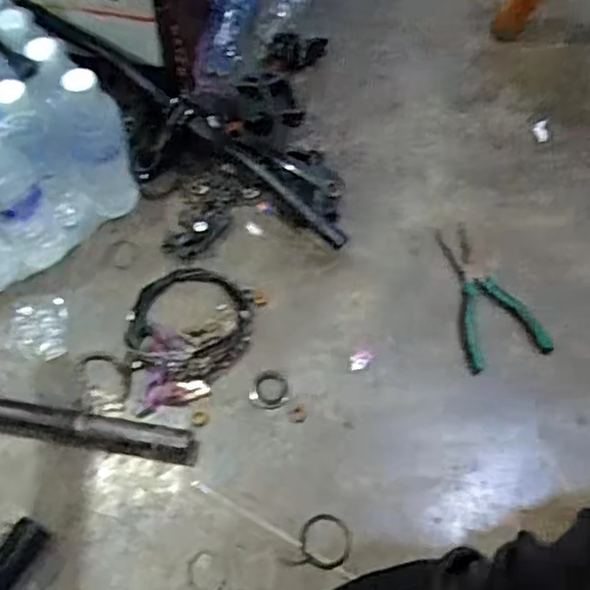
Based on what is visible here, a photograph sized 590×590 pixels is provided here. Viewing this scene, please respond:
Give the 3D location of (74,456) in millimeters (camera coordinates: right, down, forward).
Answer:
(-234, 170, 691)

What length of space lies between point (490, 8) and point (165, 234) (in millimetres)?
580

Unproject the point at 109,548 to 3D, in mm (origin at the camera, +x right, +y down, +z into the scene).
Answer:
(-185, 251, 655)

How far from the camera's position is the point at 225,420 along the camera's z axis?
0.719 metres

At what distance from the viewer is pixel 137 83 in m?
0.793

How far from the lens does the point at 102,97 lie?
666mm

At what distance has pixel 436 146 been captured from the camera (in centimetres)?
89.0

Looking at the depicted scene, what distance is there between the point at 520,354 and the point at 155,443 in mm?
425

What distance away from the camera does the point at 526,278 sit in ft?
2.674

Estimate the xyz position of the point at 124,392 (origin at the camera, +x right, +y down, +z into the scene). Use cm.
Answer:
(-18.8, 10.6, 71.7)

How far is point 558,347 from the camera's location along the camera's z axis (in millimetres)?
774

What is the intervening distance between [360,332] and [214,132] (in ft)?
1.023

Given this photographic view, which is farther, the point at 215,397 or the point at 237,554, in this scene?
the point at 215,397

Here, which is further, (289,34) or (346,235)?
(289,34)

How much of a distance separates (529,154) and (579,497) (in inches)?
17.71

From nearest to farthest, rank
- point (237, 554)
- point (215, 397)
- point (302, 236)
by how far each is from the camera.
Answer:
point (237, 554) < point (215, 397) < point (302, 236)

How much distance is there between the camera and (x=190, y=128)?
31.60 inches

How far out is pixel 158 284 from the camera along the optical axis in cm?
76.5

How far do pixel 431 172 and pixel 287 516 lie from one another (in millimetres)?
479

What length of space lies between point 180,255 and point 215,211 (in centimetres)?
7.0

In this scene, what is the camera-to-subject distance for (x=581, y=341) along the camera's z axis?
781 mm

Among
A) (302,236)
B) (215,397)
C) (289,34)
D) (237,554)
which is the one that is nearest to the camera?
(237,554)

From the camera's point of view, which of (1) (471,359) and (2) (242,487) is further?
(1) (471,359)
